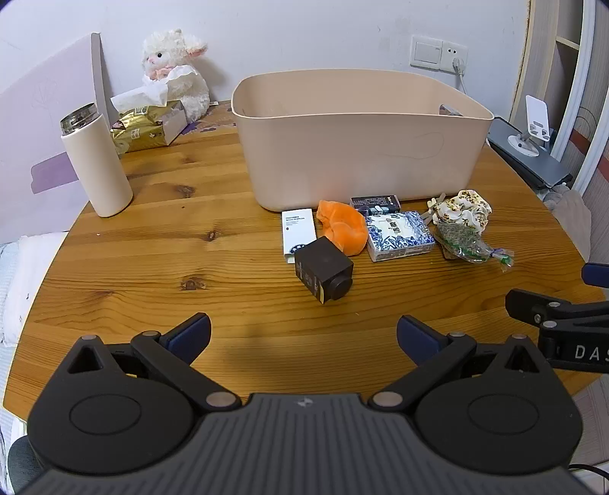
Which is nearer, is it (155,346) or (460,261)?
(155,346)

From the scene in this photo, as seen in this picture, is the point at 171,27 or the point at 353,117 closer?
the point at 353,117

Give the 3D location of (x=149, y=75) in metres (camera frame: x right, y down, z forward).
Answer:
(-0.339, -0.375, 0.465)

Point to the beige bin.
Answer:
(361,141)

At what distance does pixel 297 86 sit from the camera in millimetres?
378

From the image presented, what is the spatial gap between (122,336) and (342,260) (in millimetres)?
213

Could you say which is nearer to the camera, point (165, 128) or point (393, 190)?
point (393, 190)

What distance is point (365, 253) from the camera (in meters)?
0.28

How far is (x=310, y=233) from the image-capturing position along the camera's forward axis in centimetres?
27.5

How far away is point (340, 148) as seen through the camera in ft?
0.82

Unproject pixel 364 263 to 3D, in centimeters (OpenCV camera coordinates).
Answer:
(5.6, 1.4, 26.7)

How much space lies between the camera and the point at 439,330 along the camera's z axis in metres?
0.21

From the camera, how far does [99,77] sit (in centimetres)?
48.0

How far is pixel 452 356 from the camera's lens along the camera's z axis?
78mm

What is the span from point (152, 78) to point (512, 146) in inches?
34.27

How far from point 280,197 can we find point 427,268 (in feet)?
0.54

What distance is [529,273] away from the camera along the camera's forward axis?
24.7 cm
